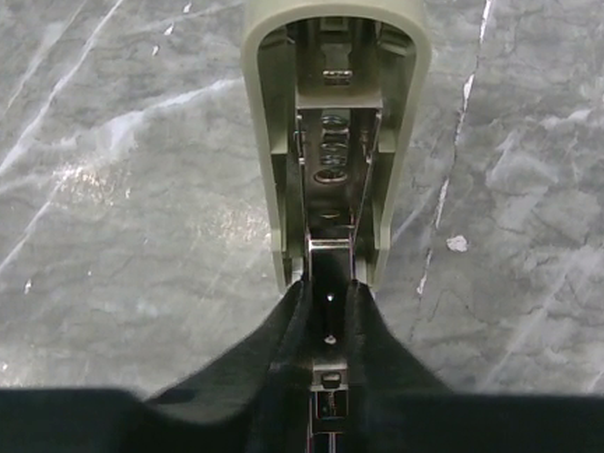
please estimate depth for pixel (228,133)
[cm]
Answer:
19.3
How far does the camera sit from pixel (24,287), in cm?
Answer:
18.7
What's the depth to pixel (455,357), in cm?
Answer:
17.8
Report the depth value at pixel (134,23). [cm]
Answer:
20.1
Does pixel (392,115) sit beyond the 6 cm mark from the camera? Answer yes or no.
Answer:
Yes
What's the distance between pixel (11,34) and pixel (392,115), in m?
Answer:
0.166
